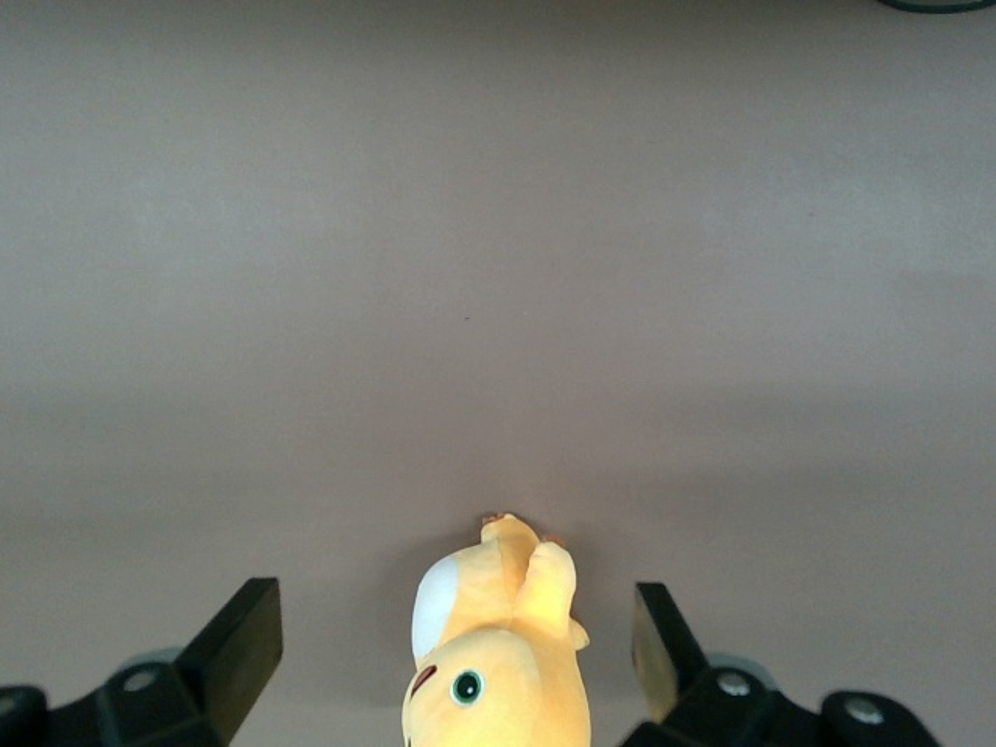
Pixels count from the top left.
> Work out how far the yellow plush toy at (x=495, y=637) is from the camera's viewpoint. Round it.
41 cm
